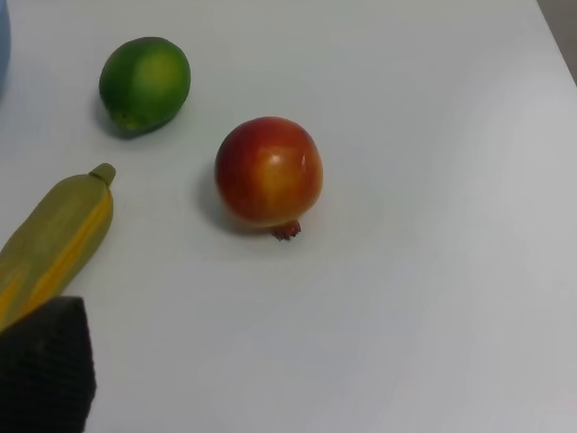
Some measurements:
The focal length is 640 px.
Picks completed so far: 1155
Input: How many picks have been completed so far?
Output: So far, 1155 picks have been completed.
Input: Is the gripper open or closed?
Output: Can't tell from this view
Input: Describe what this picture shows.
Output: A pomegranate-like red fruit, a green lime-like fruit and a long green and yellow squash-like item lie on a white surface, with a dark shape at the lower left edge and a bit of something blue at the upper left.
Input: how far from the apple-like fruit @ (269, 170) are the gripper tips right now
Roughly is fine.
Output: about 315 mm
